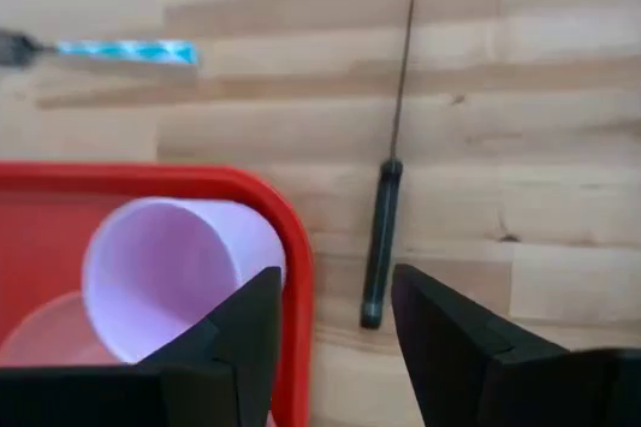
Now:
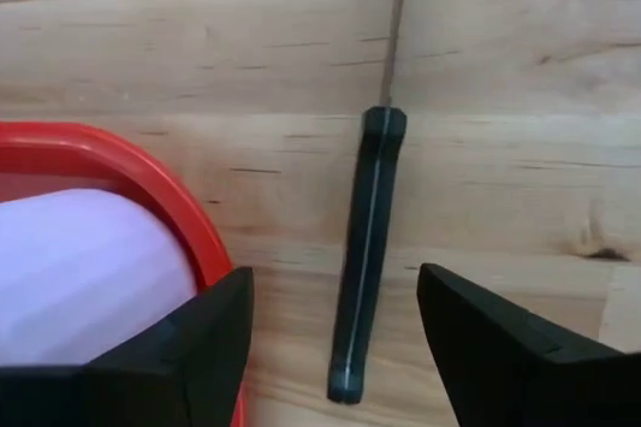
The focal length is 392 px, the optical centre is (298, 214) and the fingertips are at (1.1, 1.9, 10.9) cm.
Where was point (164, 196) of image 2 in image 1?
[277, 203]
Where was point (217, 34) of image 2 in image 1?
[299, 123]
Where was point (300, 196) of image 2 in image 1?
[345, 209]
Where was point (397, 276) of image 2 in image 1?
[401, 255]
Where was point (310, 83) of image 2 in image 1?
[351, 148]
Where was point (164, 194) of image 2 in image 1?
[277, 202]
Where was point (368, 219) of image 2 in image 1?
[384, 220]
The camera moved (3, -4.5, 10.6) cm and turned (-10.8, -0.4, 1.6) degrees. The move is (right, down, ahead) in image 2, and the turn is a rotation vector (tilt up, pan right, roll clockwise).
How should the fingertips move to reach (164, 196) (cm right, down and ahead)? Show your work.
Same point in image 1: (277, 203)
Lens distortion: small
With the camera's turn undone = (277, 203) rotated by (10.8, 0.4, -1.6) degrees = (278, 128)
Shift in x = 278 - 164 = 114 px
Pixels from centre = 278 - 298 = -20 px
Depth = (focal length · move right - pixels from centre · move ahead) / shift = (392 · 3 - (-20) · 10.6) / 114 = (1176 - (-212)) / 114 = 1388 / 114 = 12.2 cm
Right of the camera = (x - centre x) · depth / focal length = (164 - 298) · 12.2 / 392 = -4.2 cm
Down from the camera = (y - centre y) · depth / focal length = (196 - 214) · 12.2 / 392 = -0.6 cm
From the fingertips = (right, down, depth) - fingertips = (-4.2, -0.6, 12.2) - (1.1, 1.9, 10.9) = (-5.3, -2.5, 1.3) cm
Between the fingers? no
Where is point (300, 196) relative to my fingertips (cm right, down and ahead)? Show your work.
Same point in image 1: (345, 209)
Lens distortion: small
With the camera's turn undone = (345, 209) rotated by (10.8, 0.4, -1.6) degrees = (348, 133)
Shift in y = 133 - 196 = -63 px
Pixels from centre = 133 - 214 = -81 px
Depth = (focal length · move down - pixels from centre · move ahead) / shift = (392 · (-4.5) - (-81) · 10.6) / (-63) = (-1764 - (-858.6)) / (-63) = -905.4 / (-63) = 14.4 cm
Right of the camera = (x - centre x) · depth / focal length = (300 - 298) · 14.4 / 392 = 0.1 cm
Down from the camera = (y - centre y) · depth / focal length = (196 - 214) · 14.4 / 392 = -0.7 cm
From the fingertips = (right, down, depth) - fingertips = (0.1, -0.7, 14.4) - (1.1, 1.9, 10.9) = (-1.0, -2.6, 3.5) cm
Between the fingers? no
